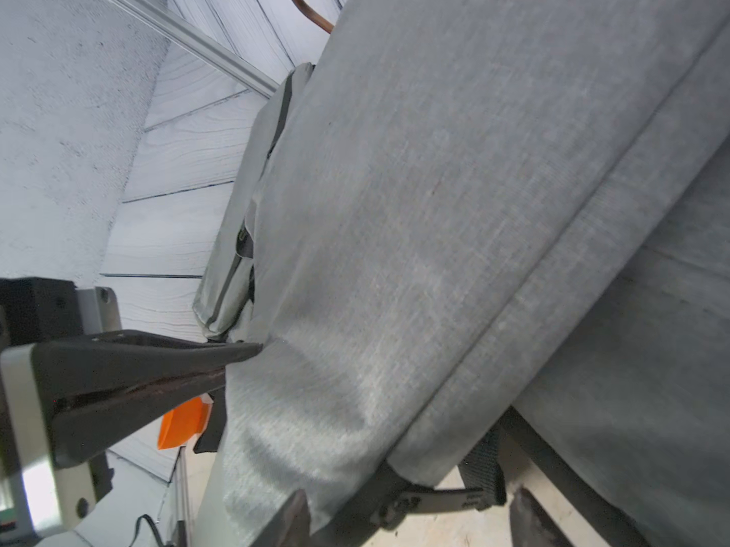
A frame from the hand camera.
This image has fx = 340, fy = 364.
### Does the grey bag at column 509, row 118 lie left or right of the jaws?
right

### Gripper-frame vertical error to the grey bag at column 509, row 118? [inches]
3.4 up

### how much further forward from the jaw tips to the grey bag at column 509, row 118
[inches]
1.7

